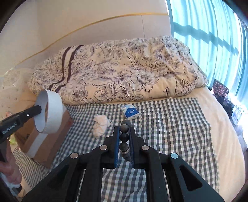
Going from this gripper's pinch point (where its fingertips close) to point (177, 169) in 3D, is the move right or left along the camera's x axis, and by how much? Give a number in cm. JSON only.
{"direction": "right", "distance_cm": 3.7}

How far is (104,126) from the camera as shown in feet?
1.12

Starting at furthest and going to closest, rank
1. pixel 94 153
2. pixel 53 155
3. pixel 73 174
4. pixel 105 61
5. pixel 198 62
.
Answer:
pixel 198 62 > pixel 105 61 > pixel 53 155 > pixel 94 153 > pixel 73 174

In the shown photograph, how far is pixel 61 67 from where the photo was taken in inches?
27.84

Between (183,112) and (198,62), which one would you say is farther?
(198,62)

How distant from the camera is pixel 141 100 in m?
0.44

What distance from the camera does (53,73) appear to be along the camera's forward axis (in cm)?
72.2

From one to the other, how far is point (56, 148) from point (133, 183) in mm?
315

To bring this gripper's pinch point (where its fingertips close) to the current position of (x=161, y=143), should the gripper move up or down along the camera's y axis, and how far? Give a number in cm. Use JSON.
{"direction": "down", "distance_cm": 8.8}

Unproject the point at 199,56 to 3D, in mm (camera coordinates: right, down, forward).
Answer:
(1059, -682, 902)

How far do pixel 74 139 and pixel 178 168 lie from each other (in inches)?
15.30

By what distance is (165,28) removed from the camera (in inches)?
30.30

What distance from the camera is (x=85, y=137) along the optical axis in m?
0.34

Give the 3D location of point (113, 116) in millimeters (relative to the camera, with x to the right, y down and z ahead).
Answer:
(-46, 50, 408)

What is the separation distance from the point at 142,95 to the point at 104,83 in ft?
0.63

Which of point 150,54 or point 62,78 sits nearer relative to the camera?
point 150,54

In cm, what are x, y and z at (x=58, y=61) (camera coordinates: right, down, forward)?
(-64.1, -41.9, 70.1)

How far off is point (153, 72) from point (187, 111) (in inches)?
9.67

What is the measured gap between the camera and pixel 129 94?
43.3 centimetres

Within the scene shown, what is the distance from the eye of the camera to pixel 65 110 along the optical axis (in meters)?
0.36

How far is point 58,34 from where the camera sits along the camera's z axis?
36.19 inches

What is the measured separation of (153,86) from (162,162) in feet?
1.23

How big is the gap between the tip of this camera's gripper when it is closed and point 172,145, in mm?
214

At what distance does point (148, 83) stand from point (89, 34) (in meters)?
1.10

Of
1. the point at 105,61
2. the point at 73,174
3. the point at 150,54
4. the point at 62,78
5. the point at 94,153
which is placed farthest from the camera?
the point at 62,78

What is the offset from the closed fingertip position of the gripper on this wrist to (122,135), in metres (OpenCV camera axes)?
(-0.003, 0.003, -0.013)

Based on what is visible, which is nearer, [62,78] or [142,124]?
[142,124]
